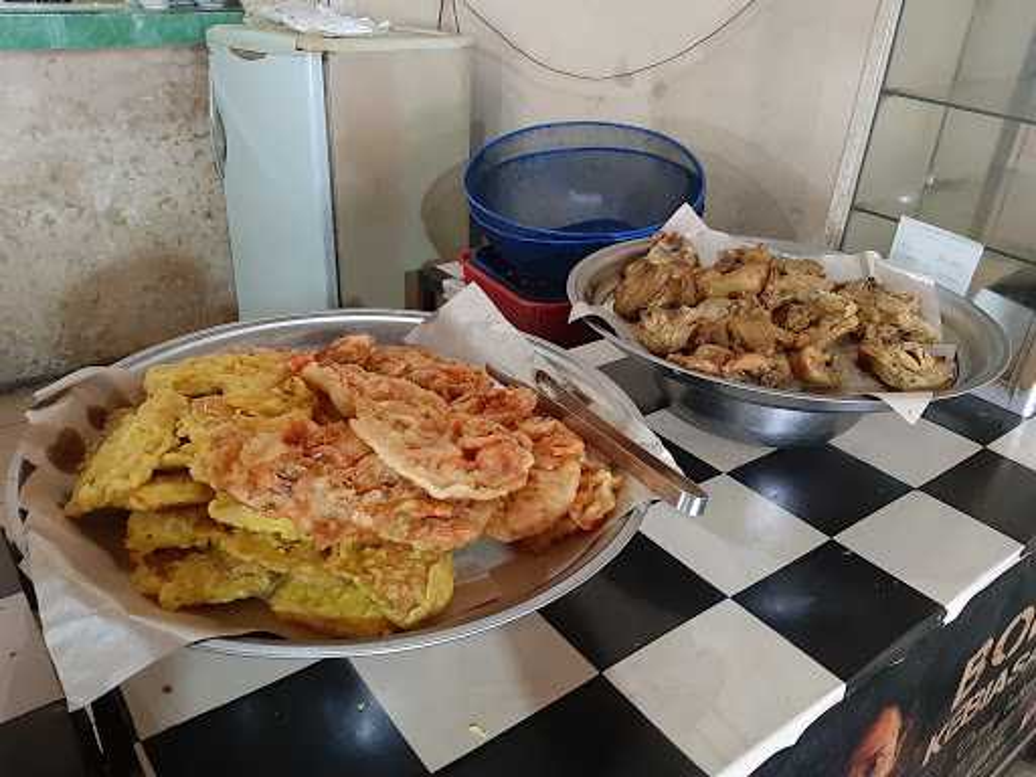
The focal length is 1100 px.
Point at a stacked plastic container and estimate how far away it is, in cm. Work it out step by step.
Location: (567, 207)
Edges: (466, 274), (672, 140)
Span in pixels = sqrt((672 - 466)^2 + (274 - 140)^2) = 246 px
Physical span ≈ 37.0 cm
Depth = focal length * physical span / span in pixels = 1100 * 37.0 / 246 = 165.4 cm
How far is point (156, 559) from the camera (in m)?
0.862
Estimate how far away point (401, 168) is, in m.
2.298
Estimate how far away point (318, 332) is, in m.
1.180
